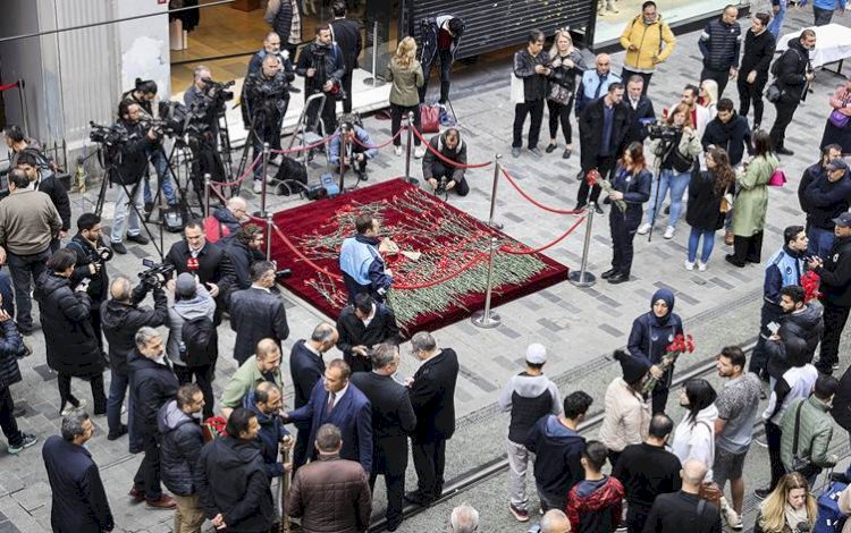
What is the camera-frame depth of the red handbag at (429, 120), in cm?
1725.0
